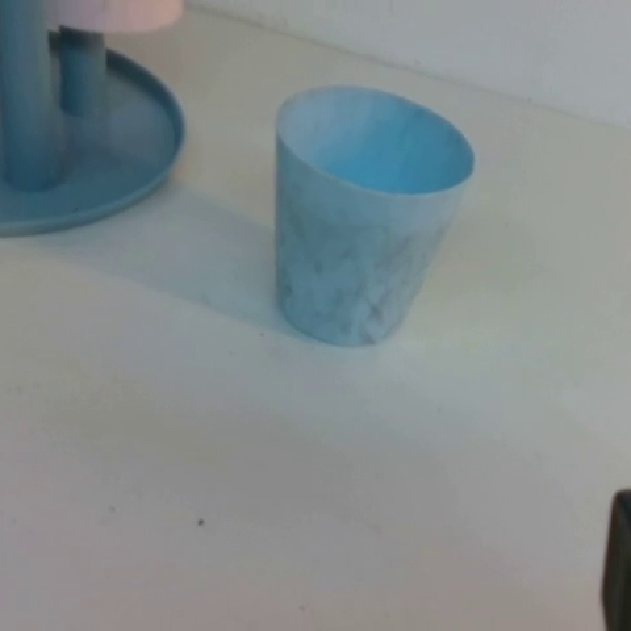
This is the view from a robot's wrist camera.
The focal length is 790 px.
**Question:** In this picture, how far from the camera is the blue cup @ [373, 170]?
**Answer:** approximately 36.2 cm

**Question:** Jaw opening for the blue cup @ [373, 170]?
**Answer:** approximately 7.1 cm

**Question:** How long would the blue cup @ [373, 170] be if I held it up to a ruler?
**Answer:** approximately 10.9 cm

